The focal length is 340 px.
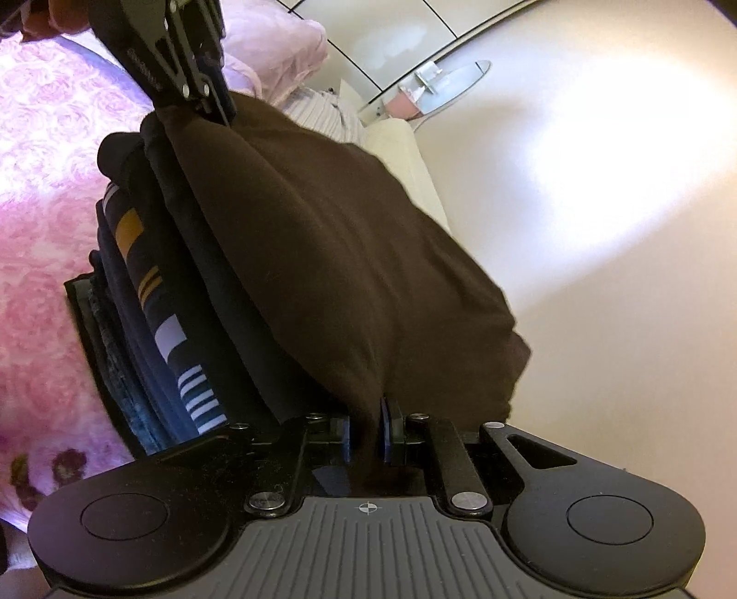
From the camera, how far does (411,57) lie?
181.0 centimetres

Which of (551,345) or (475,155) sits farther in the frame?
(475,155)

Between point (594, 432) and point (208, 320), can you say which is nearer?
point (208, 320)

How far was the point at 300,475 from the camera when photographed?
6.7 centimetres

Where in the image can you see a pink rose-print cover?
(42,184)

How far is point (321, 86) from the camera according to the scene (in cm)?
192.2

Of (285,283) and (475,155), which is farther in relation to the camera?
(475,155)

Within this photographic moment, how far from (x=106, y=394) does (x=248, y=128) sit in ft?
1.092

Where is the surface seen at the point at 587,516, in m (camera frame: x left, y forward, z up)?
(-0.041, 0.046, -0.036)

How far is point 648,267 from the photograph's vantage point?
490 millimetres

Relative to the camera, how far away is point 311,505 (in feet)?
0.188

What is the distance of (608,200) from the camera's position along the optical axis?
62.2 cm

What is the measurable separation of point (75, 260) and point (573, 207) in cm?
100.7

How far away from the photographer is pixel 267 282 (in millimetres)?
125

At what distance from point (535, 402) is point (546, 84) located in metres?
1.202

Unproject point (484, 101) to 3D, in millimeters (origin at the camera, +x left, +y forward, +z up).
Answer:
(-520, 1205, 925)

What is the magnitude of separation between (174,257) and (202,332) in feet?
0.136

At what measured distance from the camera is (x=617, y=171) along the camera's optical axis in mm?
628
